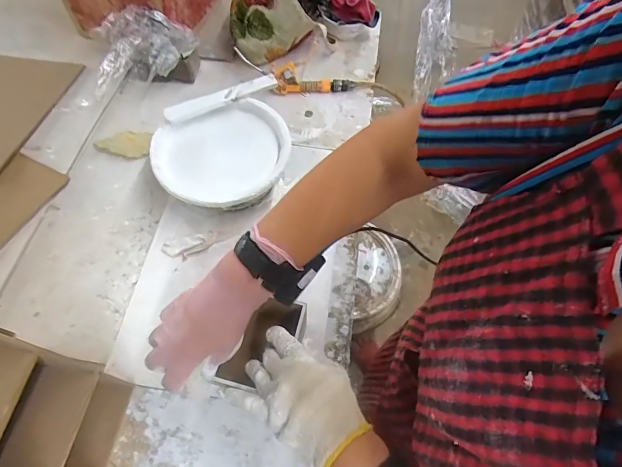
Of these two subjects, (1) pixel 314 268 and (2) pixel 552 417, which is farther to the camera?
(1) pixel 314 268

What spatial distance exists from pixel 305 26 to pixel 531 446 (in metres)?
0.814

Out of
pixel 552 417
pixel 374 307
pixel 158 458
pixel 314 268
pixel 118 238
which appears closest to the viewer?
pixel 552 417

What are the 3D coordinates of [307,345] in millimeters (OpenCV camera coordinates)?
(-4, 128, 428)

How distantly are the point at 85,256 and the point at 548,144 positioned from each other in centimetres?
65.1

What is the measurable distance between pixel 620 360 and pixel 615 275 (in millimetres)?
53

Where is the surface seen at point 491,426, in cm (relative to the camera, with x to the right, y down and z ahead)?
(10.3, 11.1, 21.5)

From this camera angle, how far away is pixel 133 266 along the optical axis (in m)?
0.607

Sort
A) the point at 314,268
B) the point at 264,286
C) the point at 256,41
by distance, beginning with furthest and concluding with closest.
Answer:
the point at 256,41 > the point at 314,268 > the point at 264,286

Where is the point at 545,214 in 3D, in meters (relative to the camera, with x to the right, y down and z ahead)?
(0.137, -0.011, 0.219)

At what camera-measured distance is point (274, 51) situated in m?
0.816

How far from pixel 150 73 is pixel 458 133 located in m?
0.722

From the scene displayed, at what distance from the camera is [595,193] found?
19.2cm

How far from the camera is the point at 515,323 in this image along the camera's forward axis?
0.215 metres

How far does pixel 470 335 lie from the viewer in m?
0.242

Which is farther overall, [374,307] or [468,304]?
[374,307]

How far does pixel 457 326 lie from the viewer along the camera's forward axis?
0.262 m

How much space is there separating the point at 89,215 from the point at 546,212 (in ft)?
2.231

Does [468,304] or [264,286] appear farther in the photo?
[264,286]

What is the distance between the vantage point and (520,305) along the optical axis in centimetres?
21.3

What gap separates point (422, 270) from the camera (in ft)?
4.487

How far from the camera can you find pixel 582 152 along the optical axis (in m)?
0.198

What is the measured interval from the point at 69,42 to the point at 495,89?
98.1cm
